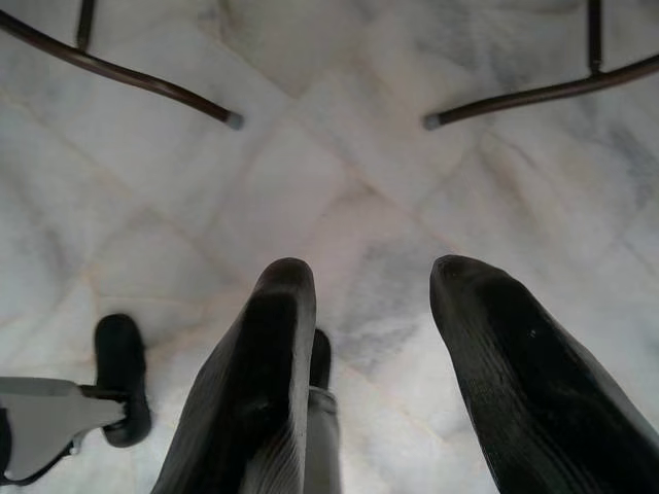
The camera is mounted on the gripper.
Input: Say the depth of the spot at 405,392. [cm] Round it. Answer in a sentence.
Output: As far as I can tell, the spot at 405,392 is 66 cm from the camera.
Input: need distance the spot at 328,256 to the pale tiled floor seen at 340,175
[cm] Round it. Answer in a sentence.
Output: The estimated distance from the pale tiled floor seen at 340,175 to the spot at 328,256 is 14 cm.
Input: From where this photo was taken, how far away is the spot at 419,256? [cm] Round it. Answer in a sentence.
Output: In this image, the depth of the spot at 419,256 is roughly 68 cm.
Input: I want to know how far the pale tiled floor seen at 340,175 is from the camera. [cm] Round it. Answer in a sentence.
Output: From where the picture was taken, the pale tiled floor seen at 340,175 is about 69 cm away.
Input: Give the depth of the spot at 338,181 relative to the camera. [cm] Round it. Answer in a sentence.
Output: The spot at 338,181 has a depth from the camera of 69 cm.
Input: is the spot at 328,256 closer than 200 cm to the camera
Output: yes
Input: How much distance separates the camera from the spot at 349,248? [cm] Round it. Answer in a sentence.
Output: Measured from the camera, the spot at 349,248 is 68 cm away.
